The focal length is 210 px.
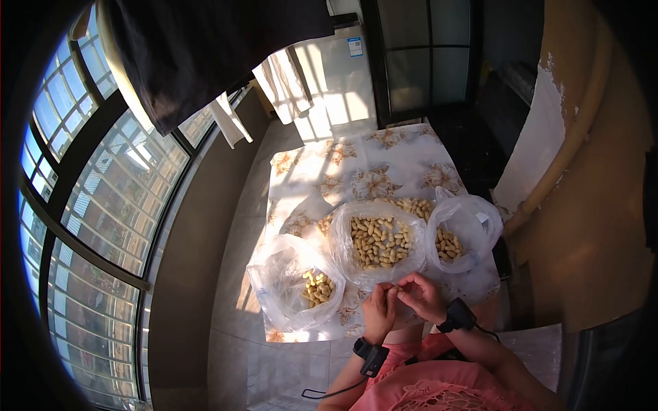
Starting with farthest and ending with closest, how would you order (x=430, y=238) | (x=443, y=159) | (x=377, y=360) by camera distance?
1. (x=443, y=159)
2. (x=430, y=238)
3. (x=377, y=360)

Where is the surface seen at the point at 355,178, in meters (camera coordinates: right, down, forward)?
(0.044, -0.068, 0.632)

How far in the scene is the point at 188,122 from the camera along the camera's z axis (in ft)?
4.070

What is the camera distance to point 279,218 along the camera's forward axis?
0.611m

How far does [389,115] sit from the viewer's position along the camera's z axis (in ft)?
4.316

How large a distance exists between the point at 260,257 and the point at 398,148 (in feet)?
1.746

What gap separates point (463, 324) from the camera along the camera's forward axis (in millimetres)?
295

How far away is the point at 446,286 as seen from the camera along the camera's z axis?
0.405 m

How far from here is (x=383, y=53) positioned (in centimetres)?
94.9

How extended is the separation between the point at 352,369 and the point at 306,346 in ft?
2.123

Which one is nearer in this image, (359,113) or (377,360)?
(377,360)

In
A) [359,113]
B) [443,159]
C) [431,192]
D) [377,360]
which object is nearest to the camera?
[377,360]

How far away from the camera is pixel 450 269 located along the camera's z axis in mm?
384

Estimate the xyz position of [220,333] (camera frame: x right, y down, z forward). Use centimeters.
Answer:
(-72.8, 79.8, 92.2)

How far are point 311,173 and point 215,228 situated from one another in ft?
2.864

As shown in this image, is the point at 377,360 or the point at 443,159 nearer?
the point at 377,360

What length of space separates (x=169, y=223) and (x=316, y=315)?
1.055 metres

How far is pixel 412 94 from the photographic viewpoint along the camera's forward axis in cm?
120.2

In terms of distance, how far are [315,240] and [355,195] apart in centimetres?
17.0

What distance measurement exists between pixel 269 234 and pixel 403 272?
0.381 metres

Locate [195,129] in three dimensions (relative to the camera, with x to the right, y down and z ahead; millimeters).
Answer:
(-1327, -656, 1505)

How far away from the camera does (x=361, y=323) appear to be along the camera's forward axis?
16.07 inches

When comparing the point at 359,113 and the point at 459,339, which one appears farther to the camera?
the point at 359,113
